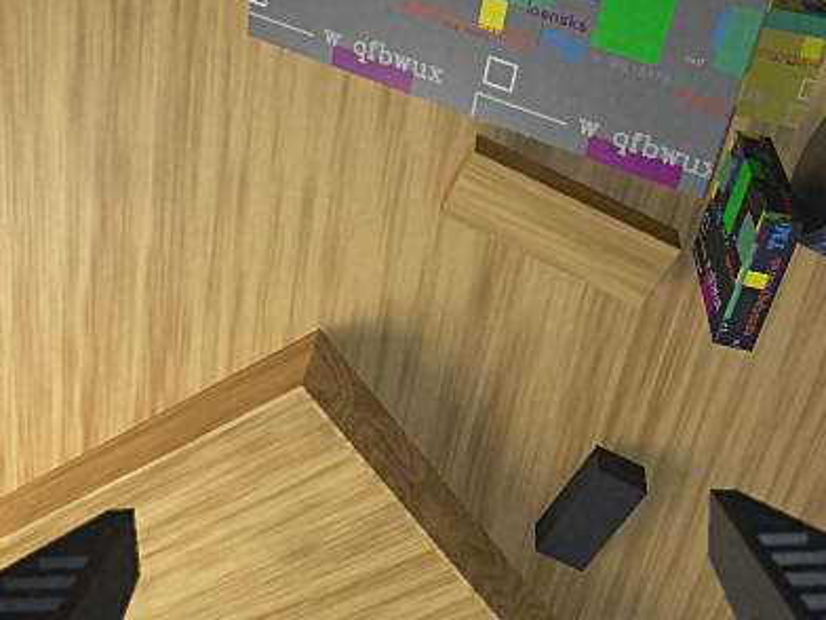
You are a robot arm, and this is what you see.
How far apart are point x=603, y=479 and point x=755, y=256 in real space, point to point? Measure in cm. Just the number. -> 20.4
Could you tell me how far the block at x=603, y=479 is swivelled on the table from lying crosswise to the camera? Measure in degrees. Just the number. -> 64
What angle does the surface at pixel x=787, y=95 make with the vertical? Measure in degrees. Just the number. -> 90
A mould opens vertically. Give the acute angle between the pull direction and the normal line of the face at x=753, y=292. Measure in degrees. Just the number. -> 0
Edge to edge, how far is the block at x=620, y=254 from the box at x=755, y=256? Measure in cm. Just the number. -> 1.0
